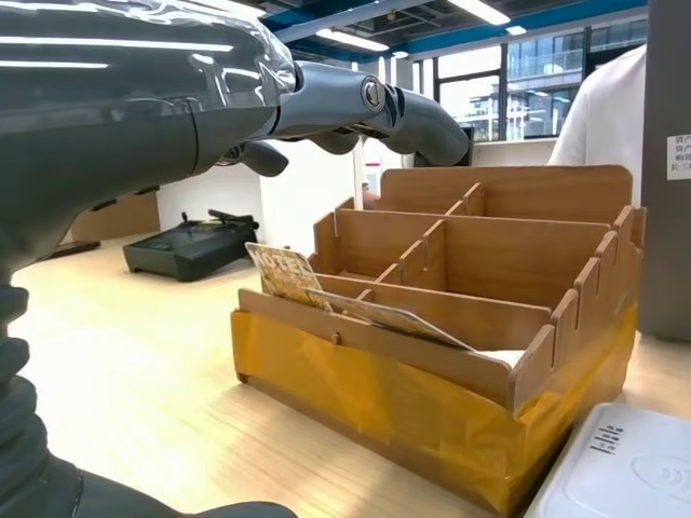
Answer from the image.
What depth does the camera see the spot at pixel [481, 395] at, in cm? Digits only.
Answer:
19.2
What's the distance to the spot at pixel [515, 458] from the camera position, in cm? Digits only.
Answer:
18.9
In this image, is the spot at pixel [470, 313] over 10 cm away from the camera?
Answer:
yes
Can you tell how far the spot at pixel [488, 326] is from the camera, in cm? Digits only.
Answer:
22.1
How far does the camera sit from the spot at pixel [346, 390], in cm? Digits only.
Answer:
25.3
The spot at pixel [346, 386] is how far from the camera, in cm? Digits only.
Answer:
25.2
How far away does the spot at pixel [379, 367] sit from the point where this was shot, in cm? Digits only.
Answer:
23.1
